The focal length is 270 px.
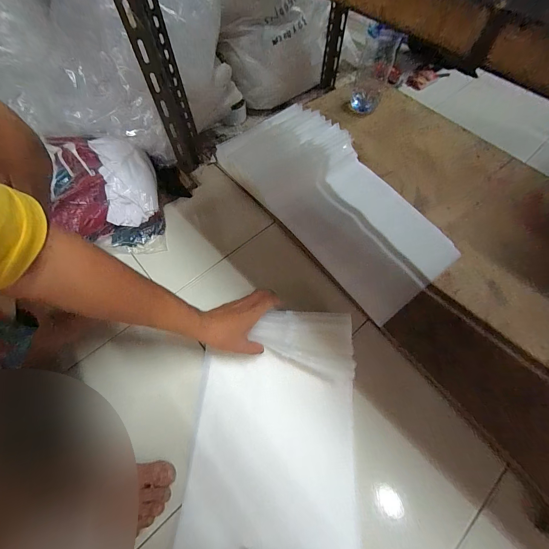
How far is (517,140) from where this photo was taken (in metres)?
0.861

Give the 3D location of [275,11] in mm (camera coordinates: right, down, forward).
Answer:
(3, -632, 661)

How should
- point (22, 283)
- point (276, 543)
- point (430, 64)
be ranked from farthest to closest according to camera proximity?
point (430, 64) → point (276, 543) → point (22, 283)

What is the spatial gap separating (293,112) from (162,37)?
12.38 inches

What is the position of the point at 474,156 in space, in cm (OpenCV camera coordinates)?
(53.4, -31.5, 73.4)

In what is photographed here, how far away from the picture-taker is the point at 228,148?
655mm

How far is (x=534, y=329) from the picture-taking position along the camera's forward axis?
515 millimetres

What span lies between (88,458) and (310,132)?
0.764m

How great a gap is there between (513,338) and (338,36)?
0.874 m

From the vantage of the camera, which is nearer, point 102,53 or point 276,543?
point 276,543

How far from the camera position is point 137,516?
0.394 meters

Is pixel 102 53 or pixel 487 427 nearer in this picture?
pixel 487 427

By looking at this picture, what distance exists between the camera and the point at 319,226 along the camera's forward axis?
1.990ft

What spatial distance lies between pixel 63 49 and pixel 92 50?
0.251ft

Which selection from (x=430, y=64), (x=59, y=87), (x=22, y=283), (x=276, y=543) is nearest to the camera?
(x=22, y=283)

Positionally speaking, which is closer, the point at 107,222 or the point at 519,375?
the point at 519,375

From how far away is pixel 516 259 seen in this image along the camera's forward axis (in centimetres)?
57.6

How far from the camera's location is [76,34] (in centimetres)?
54.2

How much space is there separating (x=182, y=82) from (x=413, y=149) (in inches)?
23.24

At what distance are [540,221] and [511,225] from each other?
6.1 cm

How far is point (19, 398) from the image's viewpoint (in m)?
0.438

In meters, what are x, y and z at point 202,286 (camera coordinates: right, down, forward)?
(-0.151, 0.025, 0.576)

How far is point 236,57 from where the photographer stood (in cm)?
71.6
